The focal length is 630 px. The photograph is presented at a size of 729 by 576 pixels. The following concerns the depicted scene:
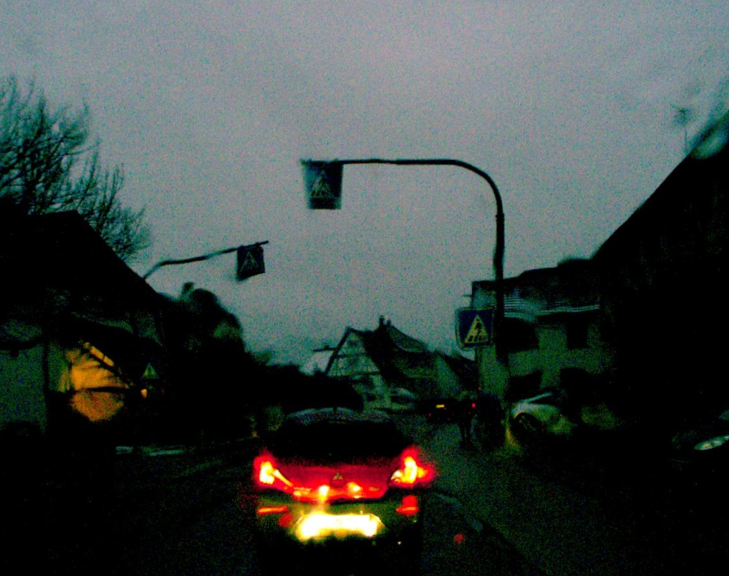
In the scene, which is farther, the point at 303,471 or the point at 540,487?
the point at 540,487

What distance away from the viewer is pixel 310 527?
17.2 feet

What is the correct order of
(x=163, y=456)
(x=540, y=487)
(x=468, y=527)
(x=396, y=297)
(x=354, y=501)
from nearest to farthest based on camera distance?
(x=354, y=501) → (x=468, y=527) → (x=540, y=487) → (x=396, y=297) → (x=163, y=456)

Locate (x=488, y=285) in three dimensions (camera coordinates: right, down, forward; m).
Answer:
(7.94, -0.07, 41.42)

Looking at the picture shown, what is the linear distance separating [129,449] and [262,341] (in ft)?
38.7

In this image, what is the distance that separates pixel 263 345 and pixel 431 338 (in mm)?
19653

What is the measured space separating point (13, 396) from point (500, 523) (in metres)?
22.4

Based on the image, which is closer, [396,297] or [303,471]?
[303,471]

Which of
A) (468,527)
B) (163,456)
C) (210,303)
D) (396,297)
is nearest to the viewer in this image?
(468,527)

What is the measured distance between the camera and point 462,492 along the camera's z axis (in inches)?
384

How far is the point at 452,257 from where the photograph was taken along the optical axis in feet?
41.5

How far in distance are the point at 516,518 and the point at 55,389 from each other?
21722mm

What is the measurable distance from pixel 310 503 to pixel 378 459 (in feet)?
2.36

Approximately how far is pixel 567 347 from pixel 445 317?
25815 millimetres

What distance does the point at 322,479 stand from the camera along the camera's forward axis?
17.7 feet

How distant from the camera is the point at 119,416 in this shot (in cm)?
2396

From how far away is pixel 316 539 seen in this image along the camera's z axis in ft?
17.2

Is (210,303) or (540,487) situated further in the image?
(210,303)

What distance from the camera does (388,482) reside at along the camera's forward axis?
18.0 ft

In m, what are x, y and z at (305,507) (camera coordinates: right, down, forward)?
(-0.52, 1.91, 5.33)

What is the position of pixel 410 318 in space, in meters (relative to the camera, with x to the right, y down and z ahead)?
(0.93, 0.61, 12.81)

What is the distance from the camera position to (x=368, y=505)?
5.33m

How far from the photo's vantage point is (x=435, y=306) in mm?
12727
